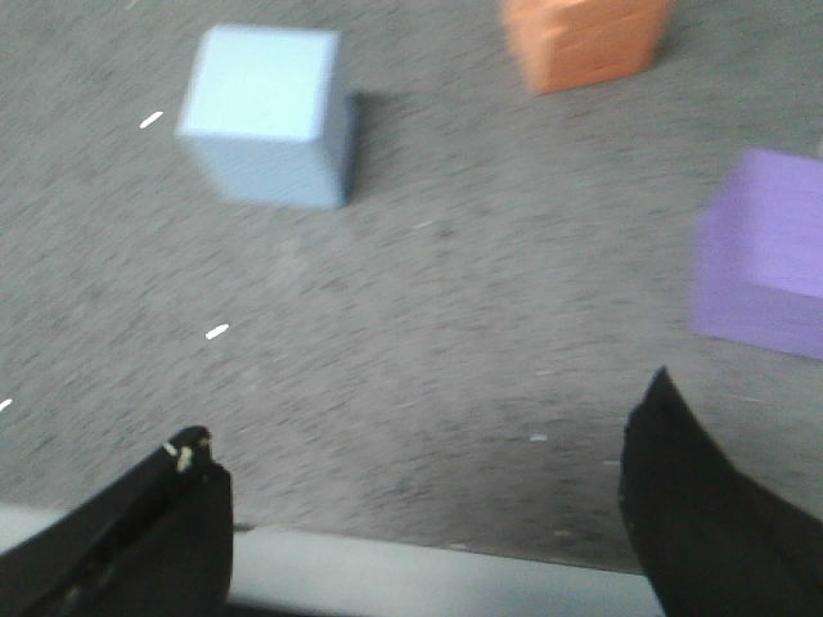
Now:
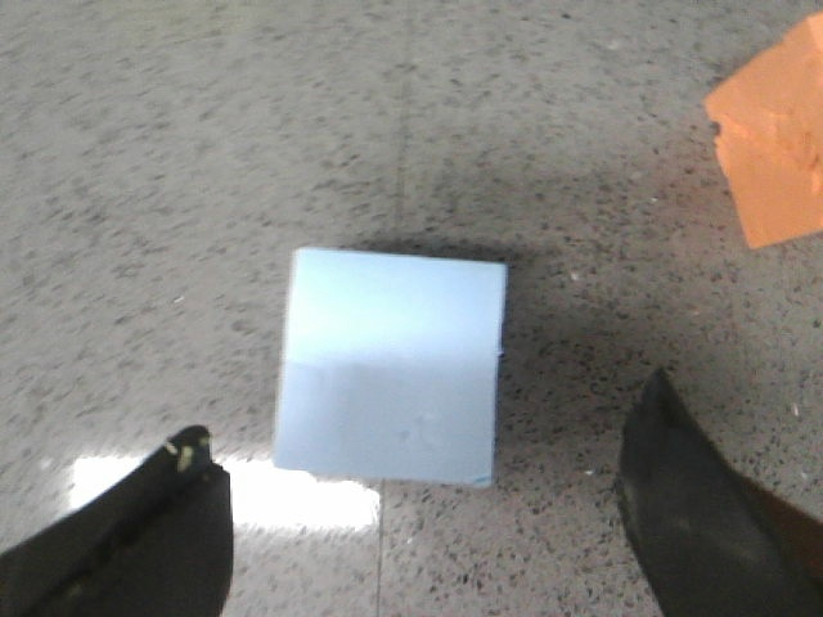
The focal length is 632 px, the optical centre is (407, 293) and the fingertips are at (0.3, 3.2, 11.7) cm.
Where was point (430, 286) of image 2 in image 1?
[285, 47]
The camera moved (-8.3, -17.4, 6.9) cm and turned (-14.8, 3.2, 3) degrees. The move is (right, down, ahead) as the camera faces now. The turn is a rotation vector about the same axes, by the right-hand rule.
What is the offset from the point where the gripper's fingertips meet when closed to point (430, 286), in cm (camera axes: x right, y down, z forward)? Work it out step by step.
Same point in image 1: (285, 47)
Lens distortion: small
Without the rotation = (285, 47) rotated by (14.8, -3.2, -3) degrees = (206, -163)
Disparity in y = -163 - 286 = -449 px
Pixels from centre = -163 - 293 = -456 px
Depth = (focal length * move down - pixels from centre * move ahead) / disparity = (632 * (-17.4) - (-456) * 6.9) / (-449) = (-10996.8 - (-3146.4)) / (-449) = -7850.4 / (-449) = 17.5 cm
Right of the camera = (x - centre x) * depth / focal length = (430 - 407) * 17.5 / 632 = 0.6 cm
Down from the camera = (y - centre y) * depth / focal length = (286 - 293) * 17.5 / 632 = -0.2 cm
From the fingertips = (right, down, depth) - fingertips = (0.6, -0.2, 17.5) - (0.3, 3.2, 11.7) = (0.3, -3.4, 5.8) cm
If I closed now, would that point be between the fingertips? no
